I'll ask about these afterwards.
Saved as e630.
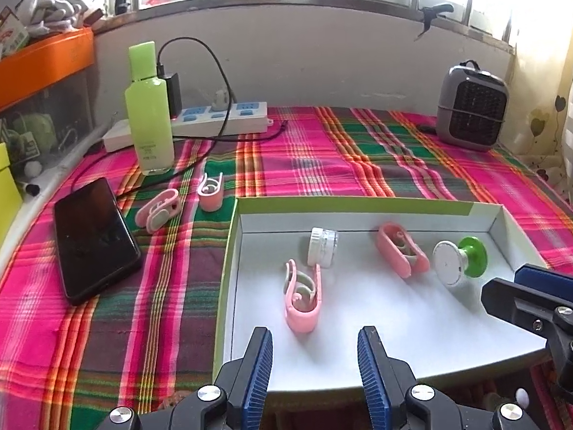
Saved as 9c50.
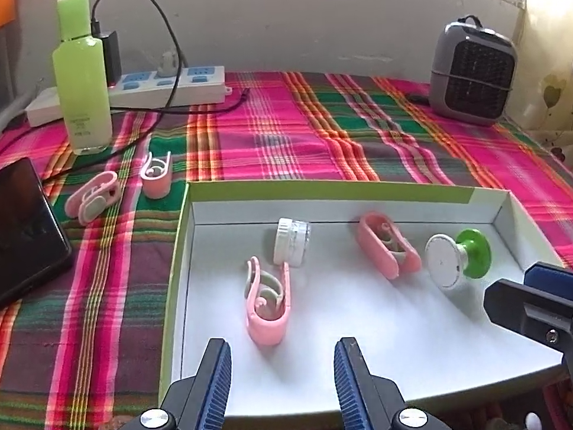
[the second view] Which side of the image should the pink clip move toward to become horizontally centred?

left

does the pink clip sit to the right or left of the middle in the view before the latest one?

right

